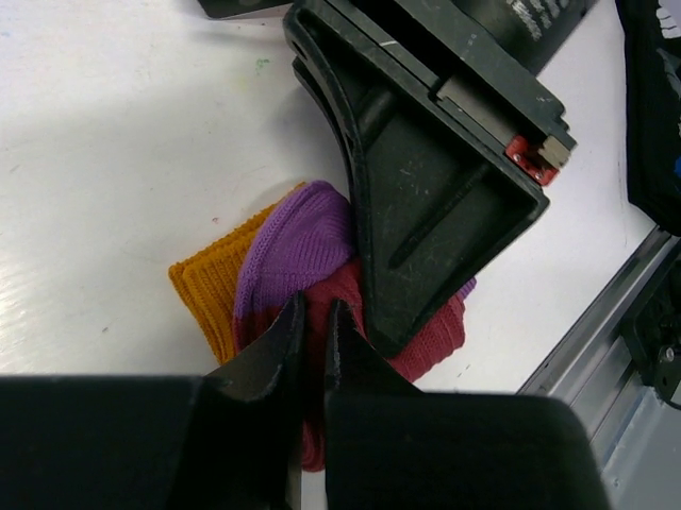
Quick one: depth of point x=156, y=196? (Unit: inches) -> ~6.1 inches
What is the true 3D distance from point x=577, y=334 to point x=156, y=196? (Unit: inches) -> ~10.6 inches
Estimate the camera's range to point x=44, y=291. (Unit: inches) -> ~5.2 inches
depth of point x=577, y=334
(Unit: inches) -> ~11.0 inches
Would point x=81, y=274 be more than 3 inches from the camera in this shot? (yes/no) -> yes
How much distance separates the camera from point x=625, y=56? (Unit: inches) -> ~16.0 inches
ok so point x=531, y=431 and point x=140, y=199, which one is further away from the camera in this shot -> point x=140, y=199
